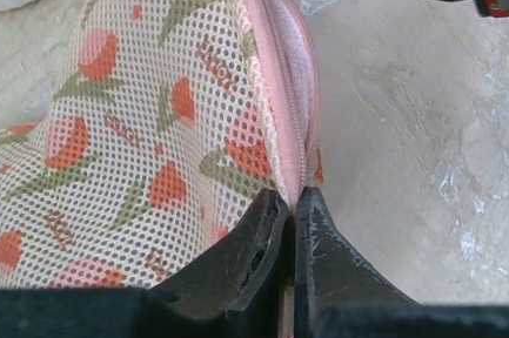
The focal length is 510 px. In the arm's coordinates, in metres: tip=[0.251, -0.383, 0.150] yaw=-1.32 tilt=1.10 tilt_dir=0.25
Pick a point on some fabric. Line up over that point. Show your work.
Fabric: pixel (89, 197)
Where the gripper would land: (304, 221)
Gap right in the picture: about -0.093 m
Gap up in the picture: about 0.006 m
Picture right, in the arm's axes = (cos(yaw), sin(yaw)) = (cos(-1.32), sin(-1.32)) = (0.248, -0.969)
Picture up, in the arm's axes = (-sin(yaw), cos(yaw)) = (0.969, 0.248)
Move = gap right * picture right + gap up * picture up = -0.093 * (0.248, -0.969) + 0.006 * (0.969, 0.248) = (-0.017, 0.092) m
Goal = tip + move = (0.251, -0.383) + (-0.017, 0.092) = (0.234, -0.291) m
Length of the move = sqrt((-0.017)^2 + 0.092^2) = 0.094 m
Lined up already (within 0.02 m)? 0.094 >= 0.02, so no
